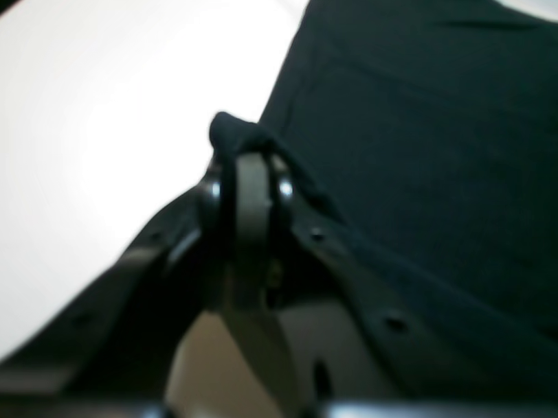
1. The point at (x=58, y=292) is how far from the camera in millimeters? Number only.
184
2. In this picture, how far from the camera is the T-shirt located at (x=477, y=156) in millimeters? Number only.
290
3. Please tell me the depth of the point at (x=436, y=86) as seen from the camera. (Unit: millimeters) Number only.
328
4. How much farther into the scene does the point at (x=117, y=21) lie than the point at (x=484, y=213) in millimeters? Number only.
53
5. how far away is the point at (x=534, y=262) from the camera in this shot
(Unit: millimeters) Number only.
254
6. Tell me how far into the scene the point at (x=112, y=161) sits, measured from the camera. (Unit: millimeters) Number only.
234
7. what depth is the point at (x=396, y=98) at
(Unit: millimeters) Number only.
312
